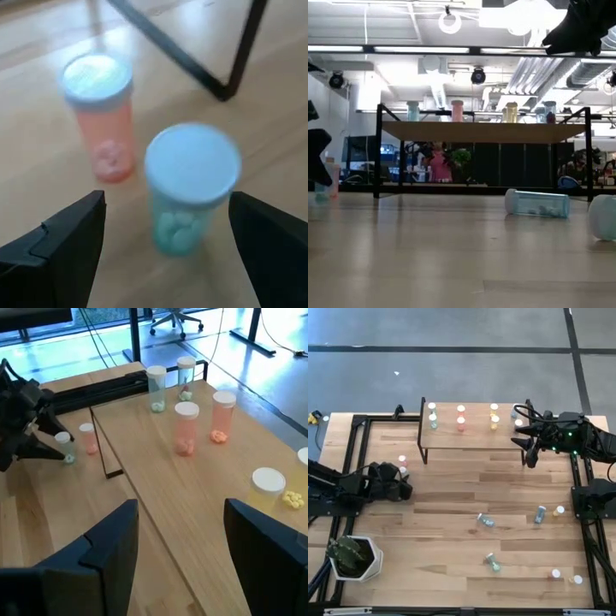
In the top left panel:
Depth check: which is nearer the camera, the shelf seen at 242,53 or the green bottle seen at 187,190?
green bottle
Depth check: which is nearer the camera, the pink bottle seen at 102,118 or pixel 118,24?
pink bottle seen at 102,118
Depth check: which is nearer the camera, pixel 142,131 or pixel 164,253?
pixel 164,253
